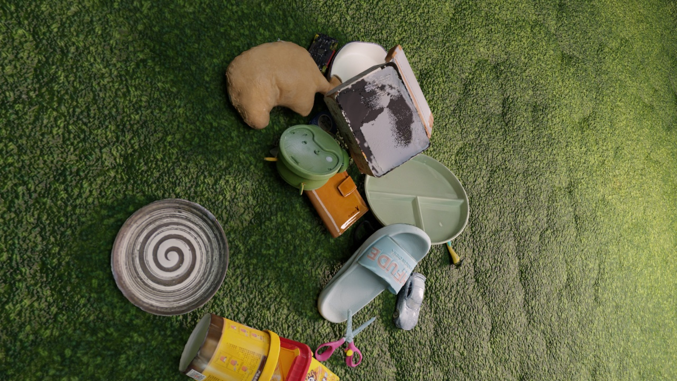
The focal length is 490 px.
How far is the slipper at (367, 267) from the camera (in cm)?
88.6
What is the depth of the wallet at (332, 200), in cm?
92.6
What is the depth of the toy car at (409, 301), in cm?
101.5
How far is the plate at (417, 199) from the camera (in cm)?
100.0
